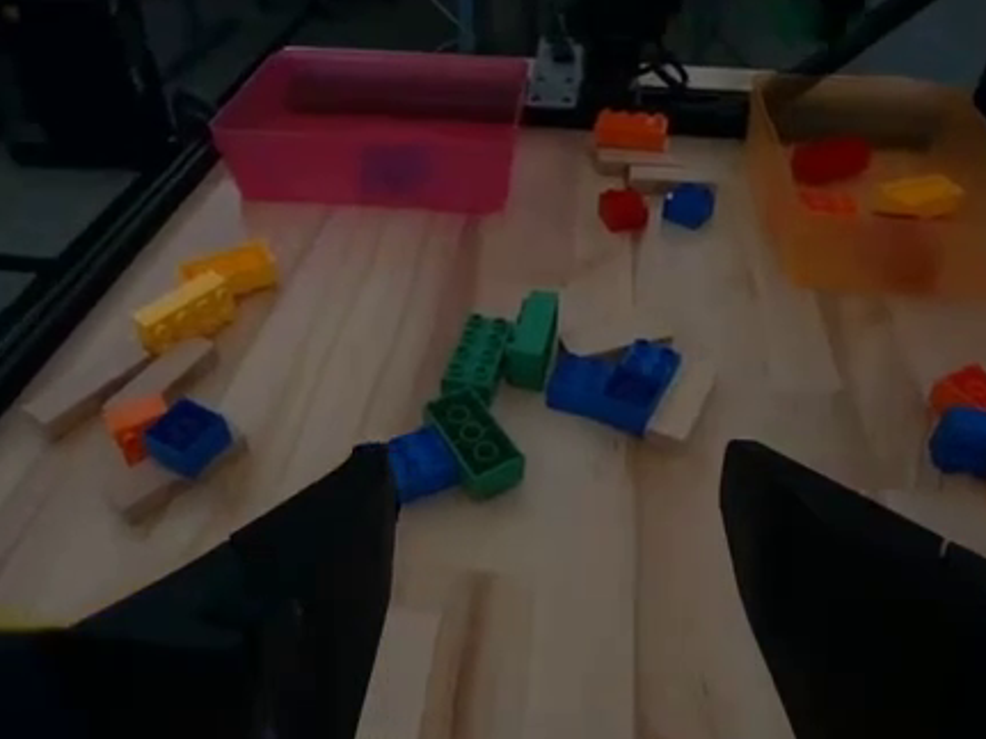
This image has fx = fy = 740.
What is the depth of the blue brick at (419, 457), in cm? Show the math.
Actual size: about 3.5 cm
Edge pixels: (411, 433), (433, 494)
Size in the image = sqrt((433 - 411)^2 + (494 - 433)^2) = 65 px
Depth = focal length * actual size / size in the image = 740 * 3.5 / 65 = 39.8 cm
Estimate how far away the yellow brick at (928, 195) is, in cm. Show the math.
Actual size: about 7.2 cm
Edge pixels: (879, 195), (964, 195)
Size in the image = 964 - 879 = 85 px
Depth = focal length * actual size / size in the image = 740 * 7.2 / 85 = 62.7 cm
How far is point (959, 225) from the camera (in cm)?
50.5
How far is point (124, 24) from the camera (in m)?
2.171
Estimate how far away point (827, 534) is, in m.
0.080
